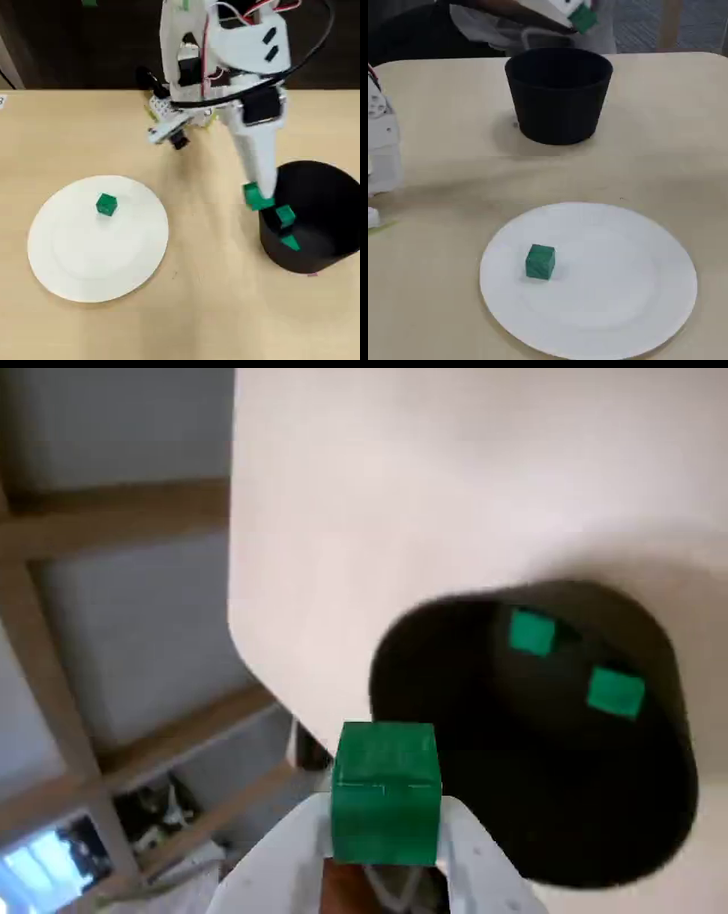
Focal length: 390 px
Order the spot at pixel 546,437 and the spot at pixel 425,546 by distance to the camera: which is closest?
spot at pixel 546,437
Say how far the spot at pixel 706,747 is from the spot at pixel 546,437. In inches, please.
6.3
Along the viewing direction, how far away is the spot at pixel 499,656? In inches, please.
9.4
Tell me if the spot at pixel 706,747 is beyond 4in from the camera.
Yes.
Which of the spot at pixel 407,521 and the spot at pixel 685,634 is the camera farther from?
spot at pixel 407,521
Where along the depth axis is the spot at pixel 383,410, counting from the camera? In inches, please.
9.3
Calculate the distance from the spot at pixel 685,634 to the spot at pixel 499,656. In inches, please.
3.4
